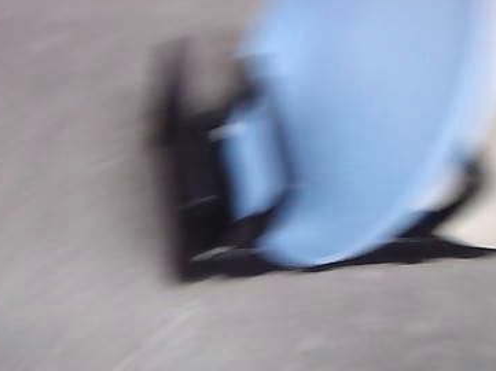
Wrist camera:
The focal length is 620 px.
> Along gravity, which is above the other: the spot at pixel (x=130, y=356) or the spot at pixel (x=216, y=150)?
The spot at pixel (x=216, y=150)
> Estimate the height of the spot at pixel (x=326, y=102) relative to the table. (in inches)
Roughly 2.8 inches
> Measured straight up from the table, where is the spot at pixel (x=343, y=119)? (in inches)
Roughly 3.1 inches
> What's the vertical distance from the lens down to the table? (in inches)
Roughly 12.9 inches
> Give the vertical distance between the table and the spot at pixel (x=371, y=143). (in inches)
Roughly 3.6 inches
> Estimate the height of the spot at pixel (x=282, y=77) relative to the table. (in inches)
Roughly 2.3 inches
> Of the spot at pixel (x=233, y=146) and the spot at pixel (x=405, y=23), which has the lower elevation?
The spot at pixel (x=233, y=146)
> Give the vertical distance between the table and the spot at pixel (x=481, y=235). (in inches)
Roughly 1.7 inches
